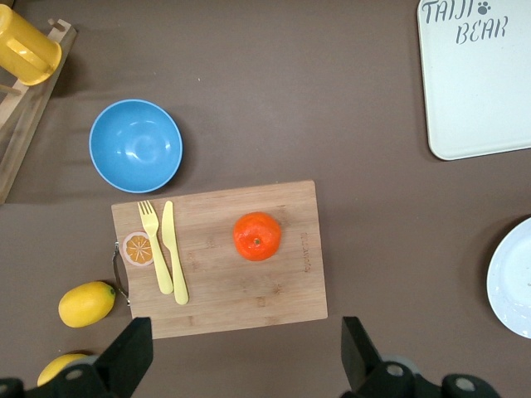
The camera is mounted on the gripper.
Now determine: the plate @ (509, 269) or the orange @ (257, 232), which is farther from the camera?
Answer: the plate
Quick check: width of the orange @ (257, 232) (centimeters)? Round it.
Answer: 7cm
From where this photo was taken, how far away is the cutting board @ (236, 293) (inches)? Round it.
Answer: 21in
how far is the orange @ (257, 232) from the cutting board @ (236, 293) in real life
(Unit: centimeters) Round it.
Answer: 14cm
